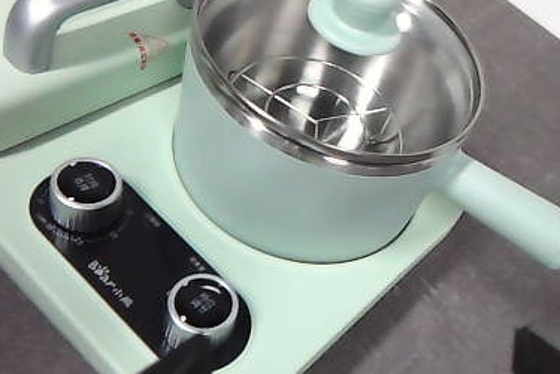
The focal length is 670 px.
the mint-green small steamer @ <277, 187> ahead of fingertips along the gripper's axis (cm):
19.8
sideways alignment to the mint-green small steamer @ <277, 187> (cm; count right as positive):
-4.1
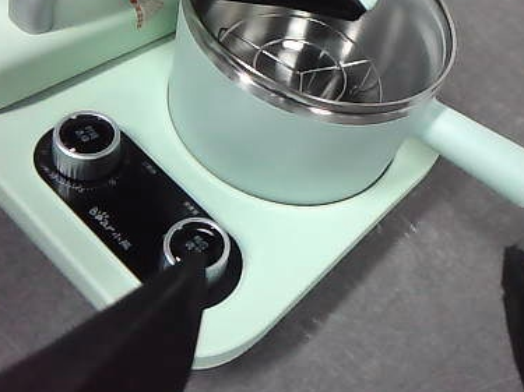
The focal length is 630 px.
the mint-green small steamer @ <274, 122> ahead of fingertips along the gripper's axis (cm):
18.9
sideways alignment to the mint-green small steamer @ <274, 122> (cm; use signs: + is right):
-4.0
